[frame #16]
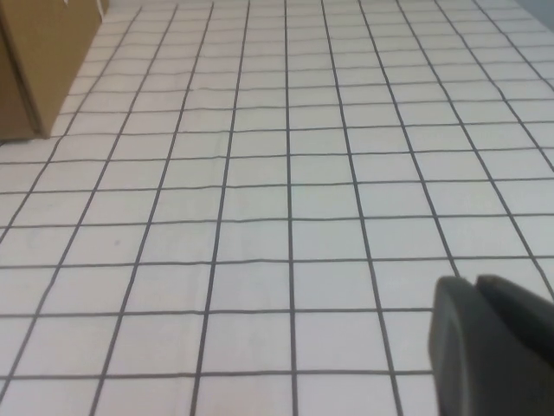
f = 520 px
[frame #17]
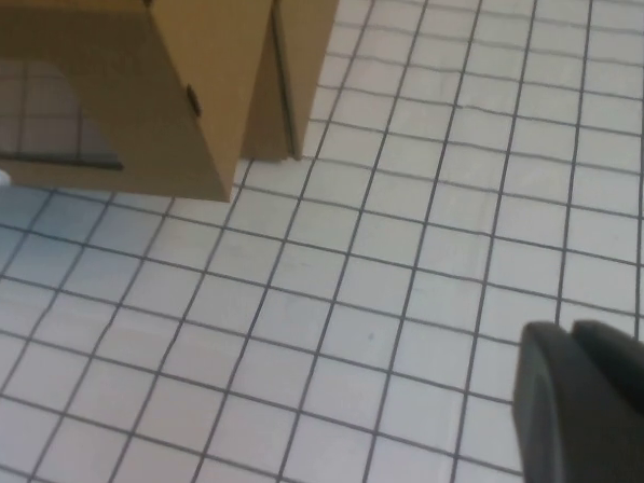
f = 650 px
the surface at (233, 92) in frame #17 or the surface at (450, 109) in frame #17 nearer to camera The surface at (233, 92) in frame #17 is closer to the camera.
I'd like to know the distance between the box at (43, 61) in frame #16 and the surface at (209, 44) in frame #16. About 19.4 cm, straight-line.
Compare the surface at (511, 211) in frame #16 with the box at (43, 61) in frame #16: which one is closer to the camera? The closer one is the surface at (511, 211) in frame #16.
